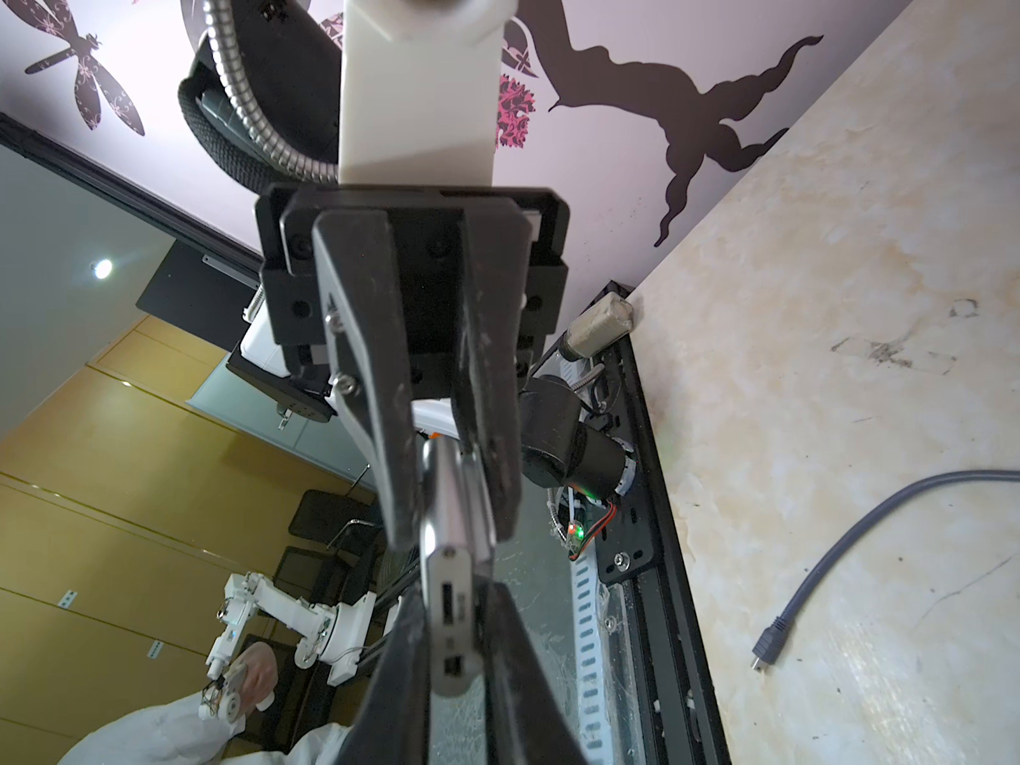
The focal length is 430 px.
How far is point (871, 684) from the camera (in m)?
0.221
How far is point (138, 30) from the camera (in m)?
0.548
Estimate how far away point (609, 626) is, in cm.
38.3
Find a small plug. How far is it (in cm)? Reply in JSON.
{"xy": [771, 644], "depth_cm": 26.1}
